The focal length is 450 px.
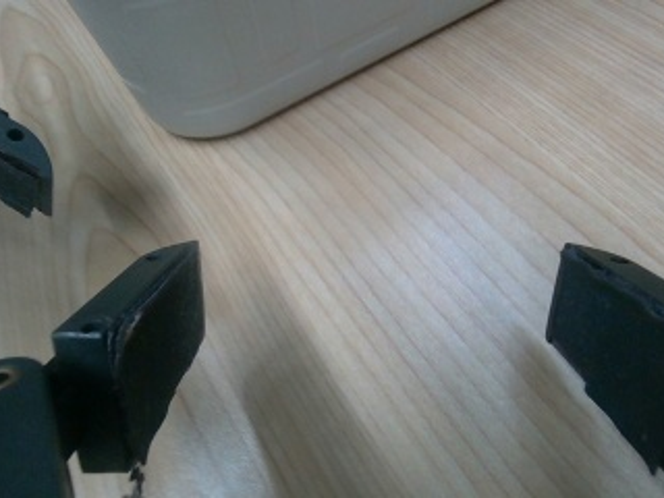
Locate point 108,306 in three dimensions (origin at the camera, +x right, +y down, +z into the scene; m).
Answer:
(-0.033, 0.008, 0.066)

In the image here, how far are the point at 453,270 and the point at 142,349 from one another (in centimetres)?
8.2

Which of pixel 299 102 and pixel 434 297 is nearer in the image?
pixel 434 297

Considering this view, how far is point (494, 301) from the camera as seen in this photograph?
116mm

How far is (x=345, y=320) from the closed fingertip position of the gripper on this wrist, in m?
0.01

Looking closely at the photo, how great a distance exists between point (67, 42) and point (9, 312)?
0.14 m

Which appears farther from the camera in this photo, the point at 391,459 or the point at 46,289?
the point at 46,289

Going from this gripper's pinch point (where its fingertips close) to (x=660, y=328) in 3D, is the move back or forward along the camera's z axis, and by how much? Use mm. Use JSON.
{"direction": "back", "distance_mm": 48}

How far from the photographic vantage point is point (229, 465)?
10.3 cm

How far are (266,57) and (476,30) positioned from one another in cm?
8.8

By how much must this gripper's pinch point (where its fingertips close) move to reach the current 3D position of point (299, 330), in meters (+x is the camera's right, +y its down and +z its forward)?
(-0.017, 0.015, 0.006)

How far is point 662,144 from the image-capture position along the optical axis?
135mm

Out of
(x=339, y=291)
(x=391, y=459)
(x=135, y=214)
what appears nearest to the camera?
(x=391, y=459)

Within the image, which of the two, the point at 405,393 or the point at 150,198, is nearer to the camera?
the point at 405,393

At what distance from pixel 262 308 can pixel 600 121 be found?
0.396 ft

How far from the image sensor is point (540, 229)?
0.411ft

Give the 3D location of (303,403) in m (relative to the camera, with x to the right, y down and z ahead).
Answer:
(-0.007, 0.037, 0.109)

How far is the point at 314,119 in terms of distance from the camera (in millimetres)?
160

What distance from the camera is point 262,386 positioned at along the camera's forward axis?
0.368 ft

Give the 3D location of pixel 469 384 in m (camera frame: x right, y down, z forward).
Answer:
(0.032, 0.032, 0.106)

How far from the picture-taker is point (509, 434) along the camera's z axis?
0.325 ft

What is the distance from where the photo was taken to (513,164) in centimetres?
13.8

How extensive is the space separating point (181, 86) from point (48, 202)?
5.3 cm

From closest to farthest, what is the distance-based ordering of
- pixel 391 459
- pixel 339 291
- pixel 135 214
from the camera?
pixel 391 459, pixel 339 291, pixel 135 214

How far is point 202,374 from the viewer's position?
0.380 feet

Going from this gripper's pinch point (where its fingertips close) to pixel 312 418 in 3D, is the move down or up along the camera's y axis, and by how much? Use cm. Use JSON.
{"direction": "down", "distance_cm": 3.4}
